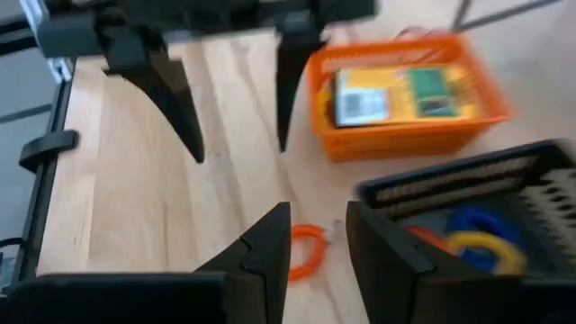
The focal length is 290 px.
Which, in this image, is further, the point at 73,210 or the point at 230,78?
the point at 230,78

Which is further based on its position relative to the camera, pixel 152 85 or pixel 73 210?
pixel 73 210

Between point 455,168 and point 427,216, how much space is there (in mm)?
47

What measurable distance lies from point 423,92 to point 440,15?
20.2cm

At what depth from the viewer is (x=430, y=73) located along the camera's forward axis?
0.813 ft

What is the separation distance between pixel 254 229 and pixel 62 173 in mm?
298

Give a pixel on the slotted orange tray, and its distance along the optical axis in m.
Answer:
[407, 135], 0.228 m

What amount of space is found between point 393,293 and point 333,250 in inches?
6.19

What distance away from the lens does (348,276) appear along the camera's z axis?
209mm

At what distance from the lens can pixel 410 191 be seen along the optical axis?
206 mm

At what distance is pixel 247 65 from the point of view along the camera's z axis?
0.351m

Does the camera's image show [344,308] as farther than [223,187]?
No

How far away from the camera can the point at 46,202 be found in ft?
0.886

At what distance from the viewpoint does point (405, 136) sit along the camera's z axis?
0.229 metres

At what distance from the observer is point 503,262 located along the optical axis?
0.198m

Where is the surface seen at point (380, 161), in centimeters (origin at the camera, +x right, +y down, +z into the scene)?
(8.3, -0.4, 25.9)

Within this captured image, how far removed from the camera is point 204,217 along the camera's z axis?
246 millimetres

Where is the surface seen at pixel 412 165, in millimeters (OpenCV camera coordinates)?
(109, -1, 254)
